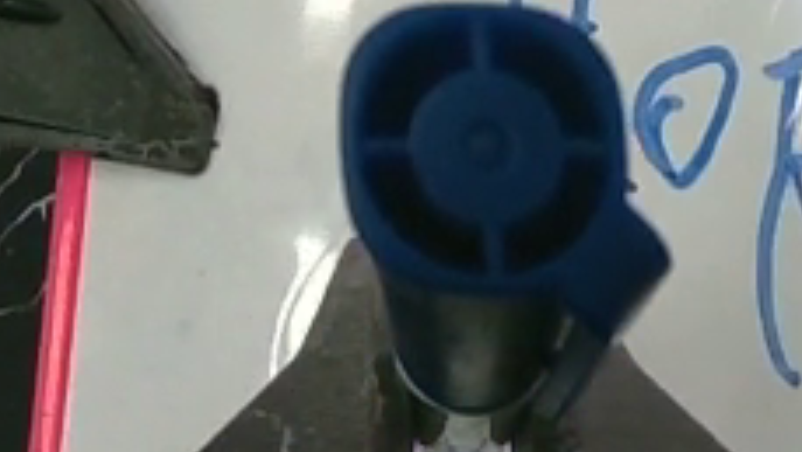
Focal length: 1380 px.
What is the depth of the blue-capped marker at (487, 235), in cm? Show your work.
Physical size ≈ 1.2 cm
Endpoints: (378, 268), (626, 194)
Size in the image = sqrt((626 - 378)^2 + (268 - 194)^2) = 259 px
Depth = focal length * physical size / size in the image = 1380 * 1.2 / 259 = 6.4 cm
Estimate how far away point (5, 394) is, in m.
0.37
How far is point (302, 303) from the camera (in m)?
0.24
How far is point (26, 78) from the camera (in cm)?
24.0
